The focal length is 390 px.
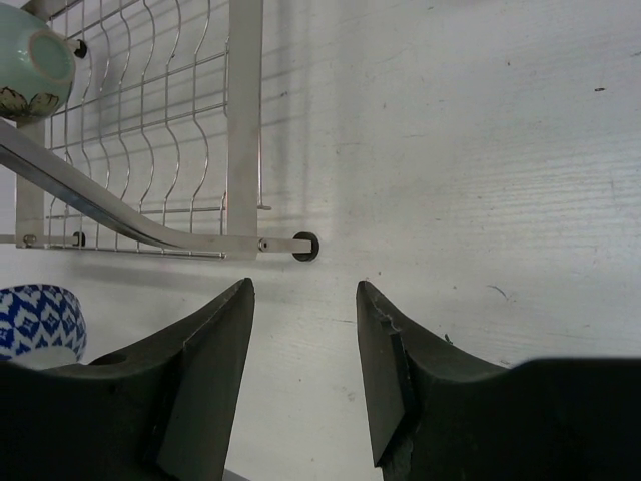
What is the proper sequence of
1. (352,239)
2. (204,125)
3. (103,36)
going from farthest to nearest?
1. (103,36)
2. (204,125)
3. (352,239)

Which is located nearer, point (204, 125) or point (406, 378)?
point (406, 378)

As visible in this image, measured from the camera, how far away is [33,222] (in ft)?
1.542

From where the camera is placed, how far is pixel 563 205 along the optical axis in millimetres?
218

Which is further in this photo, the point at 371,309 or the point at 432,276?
the point at 432,276

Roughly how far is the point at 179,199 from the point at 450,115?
283mm

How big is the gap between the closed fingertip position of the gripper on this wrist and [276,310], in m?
0.191

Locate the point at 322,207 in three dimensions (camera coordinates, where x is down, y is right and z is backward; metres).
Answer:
(-0.030, 0.001, -0.310)

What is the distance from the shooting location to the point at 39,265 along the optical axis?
1.997 ft

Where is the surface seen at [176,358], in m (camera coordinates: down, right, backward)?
(0.022, -0.028, -0.076)

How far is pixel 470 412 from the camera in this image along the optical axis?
0.048 meters

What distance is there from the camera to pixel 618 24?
20.5 centimetres

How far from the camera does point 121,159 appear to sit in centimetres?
47.6

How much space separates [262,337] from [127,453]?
290mm

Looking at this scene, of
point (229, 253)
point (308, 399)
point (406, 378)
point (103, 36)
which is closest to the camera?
point (406, 378)

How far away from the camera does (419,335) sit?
0.093 m

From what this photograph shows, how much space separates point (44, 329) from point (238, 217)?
0.164 m

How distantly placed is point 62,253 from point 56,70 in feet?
0.884

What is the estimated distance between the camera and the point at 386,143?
0.279m

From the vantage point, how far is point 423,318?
263 millimetres

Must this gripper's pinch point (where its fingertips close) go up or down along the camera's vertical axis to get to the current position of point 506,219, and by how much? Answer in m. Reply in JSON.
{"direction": "up", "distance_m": 0.033}

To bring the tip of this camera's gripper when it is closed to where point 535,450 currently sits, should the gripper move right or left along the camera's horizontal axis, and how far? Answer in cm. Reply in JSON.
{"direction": "right", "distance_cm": 2.5}

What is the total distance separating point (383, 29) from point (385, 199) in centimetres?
12.3

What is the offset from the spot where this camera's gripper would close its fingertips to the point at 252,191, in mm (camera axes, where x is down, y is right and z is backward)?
(-54, -40, -121)

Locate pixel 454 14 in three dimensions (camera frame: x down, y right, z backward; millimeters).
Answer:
(-151, 87, -253)

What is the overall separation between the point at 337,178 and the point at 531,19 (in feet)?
0.514
